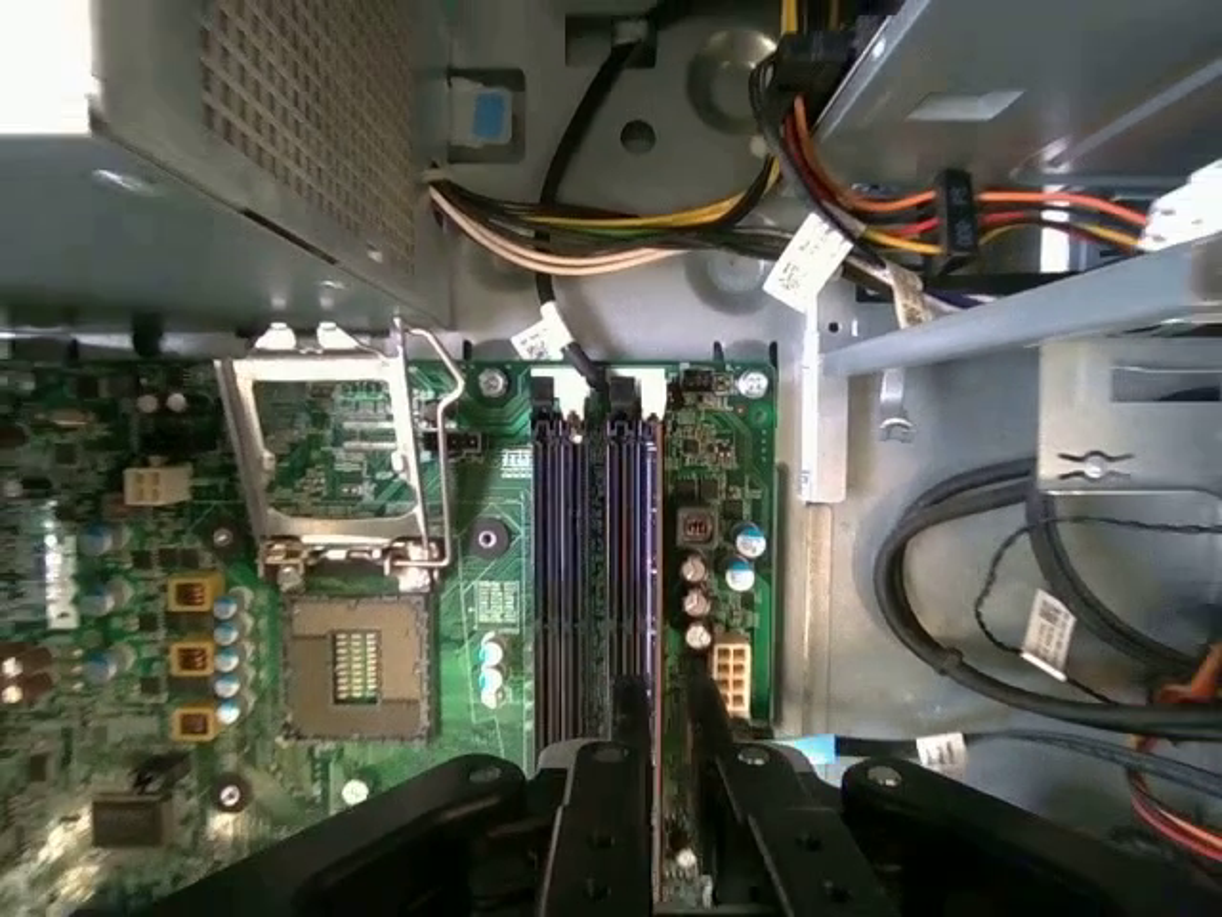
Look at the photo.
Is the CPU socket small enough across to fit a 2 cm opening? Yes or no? No
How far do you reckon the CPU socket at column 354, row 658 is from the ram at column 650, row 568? 8.8 cm
